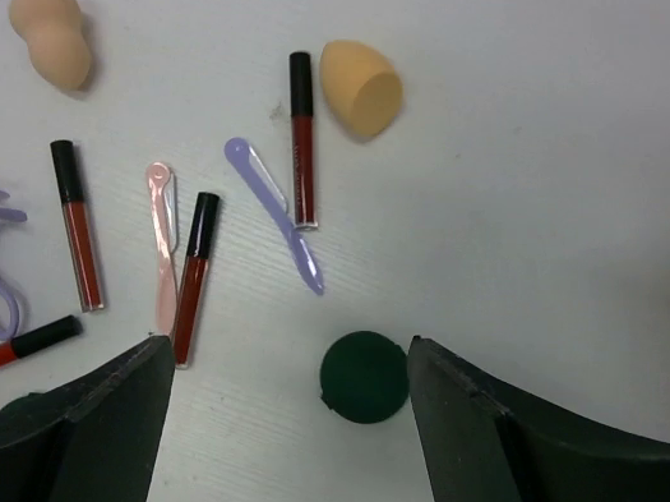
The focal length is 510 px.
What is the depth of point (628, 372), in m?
0.288
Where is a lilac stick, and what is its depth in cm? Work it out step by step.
Position in the image: (273, 212)
Edges: (231, 139), (323, 286)
Span in pixels = sqrt((323 - 231)**2 + (286 - 139)**2) = 173 px
Actual span ~ 10.3 cm
Depth = focal length * actual span / span in pixels = 510 * 10.3 / 173 = 30.4 cm
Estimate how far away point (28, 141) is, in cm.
30.6
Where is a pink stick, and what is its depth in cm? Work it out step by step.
Position in the image: (161, 243)
Edges: (159, 162), (171, 333)
Span in pixels = sqrt((171 - 159)**2 + (333 - 162)**2) = 171 px
Actual span ~ 10.2 cm
Depth = focal length * actual span / span in pixels = 510 * 10.2 / 171 = 30.4 cm
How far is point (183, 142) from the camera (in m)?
0.302
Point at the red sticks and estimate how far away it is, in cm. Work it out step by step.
Position in the image: (75, 222)
Edges: (62, 141), (94, 309)
Span in pixels = sqrt((94 - 62)**2 + (309 - 141)**2) = 171 px
Actual span ~ 10.1 cm
Depth = focal length * actual span / span in pixels = 510 * 10.1 / 171 = 30.1 cm
